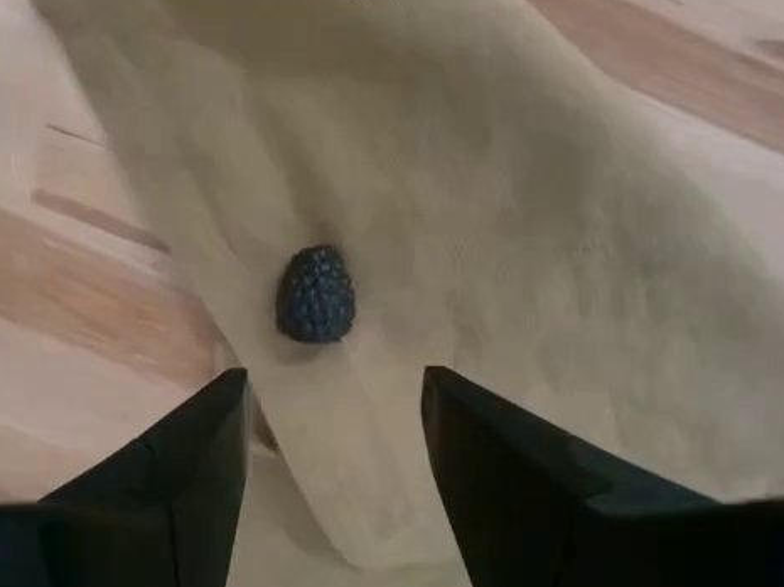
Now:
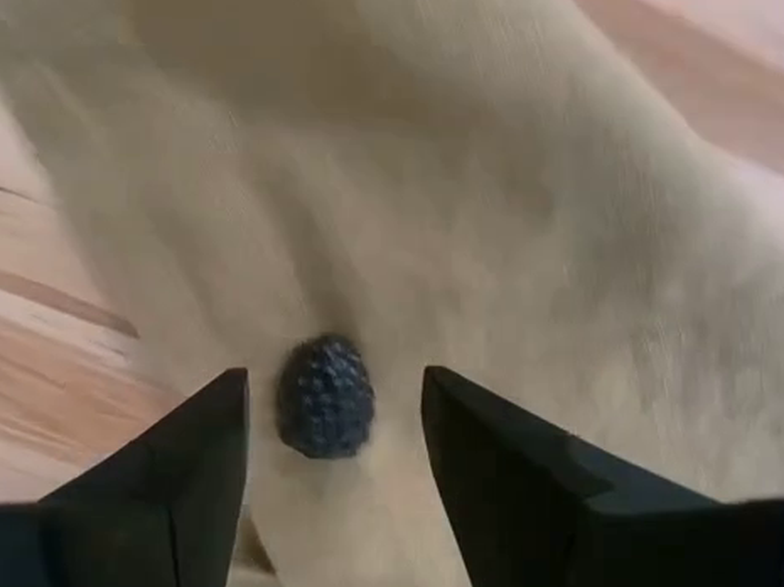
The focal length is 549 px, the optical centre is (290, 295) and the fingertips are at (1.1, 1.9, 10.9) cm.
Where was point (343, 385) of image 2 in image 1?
[328, 283]
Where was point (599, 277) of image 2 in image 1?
[536, 202]
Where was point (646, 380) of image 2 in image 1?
[583, 288]
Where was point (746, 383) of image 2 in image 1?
[664, 290]
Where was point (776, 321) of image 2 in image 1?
[683, 237]
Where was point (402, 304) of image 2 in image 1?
[375, 220]
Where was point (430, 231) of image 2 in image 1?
[398, 163]
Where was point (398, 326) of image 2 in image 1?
[373, 237]
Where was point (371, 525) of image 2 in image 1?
[355, 406]
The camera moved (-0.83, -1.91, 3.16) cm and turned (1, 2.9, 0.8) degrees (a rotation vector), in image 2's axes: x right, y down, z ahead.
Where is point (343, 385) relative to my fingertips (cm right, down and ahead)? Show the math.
In image 1: (328, 283)
Lens distortion: small
With the camera's turn undone = (328, 283) rotated by (-1, -2.9, -0.8) degrees = (300, 292)
Shift in y = 292 - 385 = -93 px
Pixels from centre = 292 - 295 = -3 px
Depth = (focal length * move down - pixels from centre * move ahead) / shift = (549 * (-1.91) - (-3) * 3.16) / (-93) = (-1048.59 - (-9.48)) / (-93) = -1039.11 / (-93) = 11.2 cm
Right of the camera = (x - centre x) * depth / focal length = (343 - 290) * 11.2 / 549 = 1.1 cm
Down from the camera = (y - centre y) * depth / focal length = (385 - 295) * 11.2 / 549 = 1.8 cm
From the fingertips = (right, down, depth) - fingertips = (1.1, 1.8, 11.2) - (1.1, 1.9, 10.9) = (0.0, -0.1, 0.3) cm
Between the fingers? yes
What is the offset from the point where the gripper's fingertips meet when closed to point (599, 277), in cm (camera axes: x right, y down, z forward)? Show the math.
In image 1: (536, 202)
Lens distortion: small
With the camera's turn undone = (536, 202) rotated by (-1, -2.9, -0.8) degrees = (502, 211)
Shift in x = 502 - 599 = -97 px
Pixels from centre = 502 - 290 = 212 px
Depth = (focal length * move right - pixels from centre * move ahead) / shift = (549 * (-0.83) - 212 * 3.16) / (-97) = (-455.67 - 669.92) / (-97) = -1125.59 / (-97) = 11.6 cm
Right of the camera = (x - centre x) * depth / focal length = (599 - 290) * 11.6 / 549 = 6.5 cm
Down from the camera = (y - centre y) * depth / focal length = (277 - 295) * 11.6 / 549 = -0.4 cm
From the fingertips = (right, down, depth) - fingertips = (6.5, -0.4, 11.6) - (1.1, 1.9, 10.9) = (5.4, -2.3, 0.7) cm
Between the fingers? no
